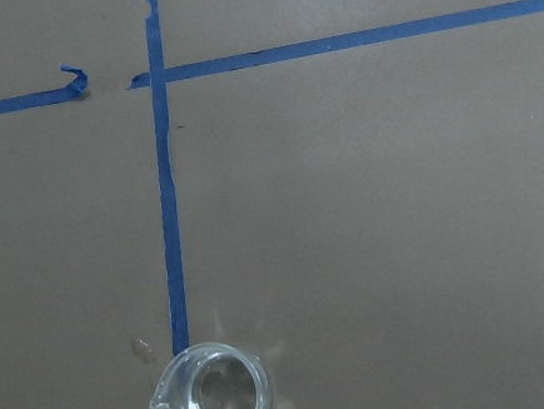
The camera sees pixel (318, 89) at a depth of 365 mm.
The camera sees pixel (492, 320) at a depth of 321 mm.
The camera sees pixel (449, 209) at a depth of 338 mm.
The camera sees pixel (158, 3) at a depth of 393 mm.
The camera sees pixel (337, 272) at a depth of 337 mm.
